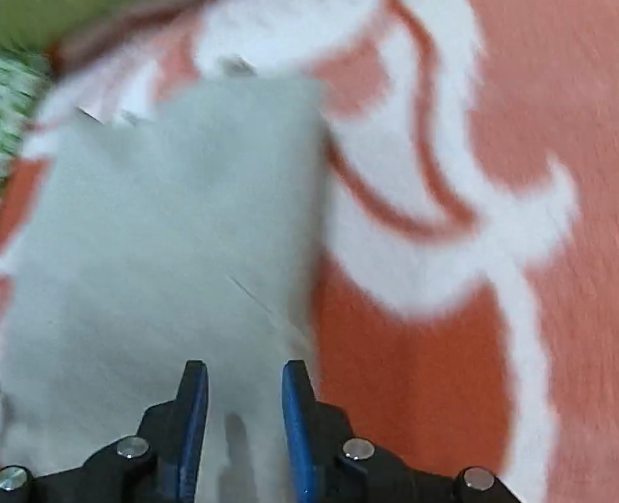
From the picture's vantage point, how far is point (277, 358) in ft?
0.479

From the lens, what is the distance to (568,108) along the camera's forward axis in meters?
0.189

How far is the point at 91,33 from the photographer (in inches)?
16.97

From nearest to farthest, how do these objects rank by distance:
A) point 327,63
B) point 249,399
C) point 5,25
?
point 249,399
point 327,63
point 5,25

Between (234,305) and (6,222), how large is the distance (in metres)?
0.447

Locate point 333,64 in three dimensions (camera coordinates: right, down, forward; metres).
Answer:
(0.021, -0.133, 0.267)

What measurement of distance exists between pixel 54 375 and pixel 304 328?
146 mm

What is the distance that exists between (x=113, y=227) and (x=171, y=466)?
0.181 metres

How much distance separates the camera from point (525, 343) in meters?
0.157

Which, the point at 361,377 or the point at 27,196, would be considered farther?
the point at 27,196

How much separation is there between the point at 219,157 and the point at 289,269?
83 millimetres

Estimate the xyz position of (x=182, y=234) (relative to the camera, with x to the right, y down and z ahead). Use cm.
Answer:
(-6.5, -0.9, 20.1)

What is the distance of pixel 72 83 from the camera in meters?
0.464

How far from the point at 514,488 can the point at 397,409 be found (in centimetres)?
6.8

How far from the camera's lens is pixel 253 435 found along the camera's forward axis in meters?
0.134

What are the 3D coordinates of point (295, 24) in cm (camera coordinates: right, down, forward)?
(-0.5, -18.4, 29.0)

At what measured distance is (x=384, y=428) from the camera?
0.565 ft

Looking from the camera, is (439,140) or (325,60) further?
(325,60)

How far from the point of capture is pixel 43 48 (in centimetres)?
46.7

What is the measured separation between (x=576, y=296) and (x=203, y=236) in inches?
7.25

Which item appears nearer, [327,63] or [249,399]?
[249,399]

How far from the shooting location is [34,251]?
23.6 centimetres

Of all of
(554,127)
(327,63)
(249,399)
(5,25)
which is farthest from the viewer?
(5,25)
